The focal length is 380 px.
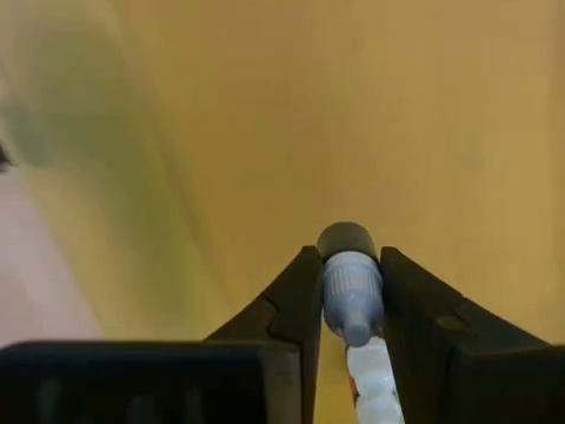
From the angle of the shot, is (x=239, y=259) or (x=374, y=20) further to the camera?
(x=239, y=259)

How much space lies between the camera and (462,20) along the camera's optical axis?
13.3 cm

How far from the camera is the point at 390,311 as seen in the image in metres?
0.09

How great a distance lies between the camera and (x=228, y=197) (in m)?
0.15

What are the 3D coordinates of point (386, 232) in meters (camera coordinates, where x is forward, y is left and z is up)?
(0.158, -0.044, -0.009)

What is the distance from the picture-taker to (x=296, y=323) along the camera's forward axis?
0.07 m

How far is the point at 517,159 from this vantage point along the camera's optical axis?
0.484 feet

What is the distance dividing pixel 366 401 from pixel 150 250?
0.10m

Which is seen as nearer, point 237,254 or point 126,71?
point 126,71

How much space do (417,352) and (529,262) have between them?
4.75 inches

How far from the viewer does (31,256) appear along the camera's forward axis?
16.4 centimetres

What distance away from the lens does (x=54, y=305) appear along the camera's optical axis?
6.75 inches

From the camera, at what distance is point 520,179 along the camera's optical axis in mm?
150

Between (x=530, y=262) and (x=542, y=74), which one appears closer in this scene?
(x=542, y=74)

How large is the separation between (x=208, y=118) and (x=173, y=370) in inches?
4.83

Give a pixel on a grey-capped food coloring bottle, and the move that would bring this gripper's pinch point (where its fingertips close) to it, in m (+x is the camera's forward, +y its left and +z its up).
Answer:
(349, 286), offset (-0.022, 0.004, 0.002)

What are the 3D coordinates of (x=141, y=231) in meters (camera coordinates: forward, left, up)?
(0.160, 0.057, -0.008)

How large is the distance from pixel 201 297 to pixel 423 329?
117 mm
